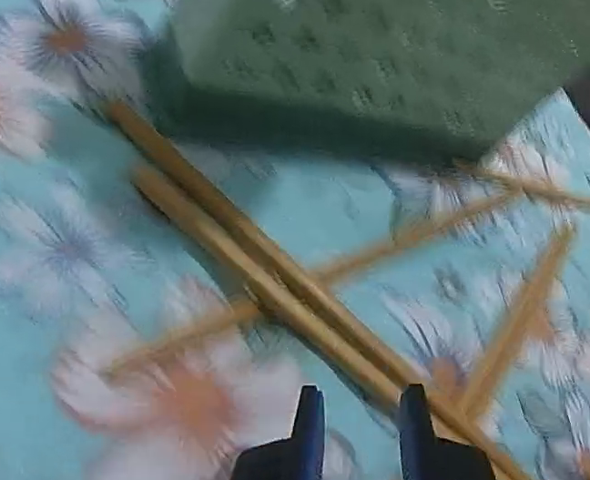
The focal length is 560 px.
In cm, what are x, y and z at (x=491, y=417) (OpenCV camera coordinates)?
(7.0, 6.4, 18.5)

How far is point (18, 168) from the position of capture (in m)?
0.15

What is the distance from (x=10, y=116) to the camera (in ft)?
0.51

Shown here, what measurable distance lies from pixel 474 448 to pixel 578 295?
21.5 centimetres

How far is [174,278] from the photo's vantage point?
15.5 cm

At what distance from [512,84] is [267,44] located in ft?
0.40

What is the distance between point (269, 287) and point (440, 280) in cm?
8.1

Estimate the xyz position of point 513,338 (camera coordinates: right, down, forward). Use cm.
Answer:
(9.0, 4.1, 21.8)

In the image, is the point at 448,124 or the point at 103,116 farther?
the point at 448,124

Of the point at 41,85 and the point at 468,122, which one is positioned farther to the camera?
the point at 468,122

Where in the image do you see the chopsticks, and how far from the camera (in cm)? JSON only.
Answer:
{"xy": [266, 278], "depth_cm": 16.4}

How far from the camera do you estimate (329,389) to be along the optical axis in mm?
157

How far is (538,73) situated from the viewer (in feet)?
0.76

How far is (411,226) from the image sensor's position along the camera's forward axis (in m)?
0.22

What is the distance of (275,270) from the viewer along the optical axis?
0.563 ft

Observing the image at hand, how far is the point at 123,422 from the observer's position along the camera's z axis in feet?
0.41

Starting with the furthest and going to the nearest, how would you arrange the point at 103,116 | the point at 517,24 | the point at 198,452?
the point at 517,24 > the point at 103,116 > the point at 198,452

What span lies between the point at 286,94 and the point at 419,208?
0.07 meters
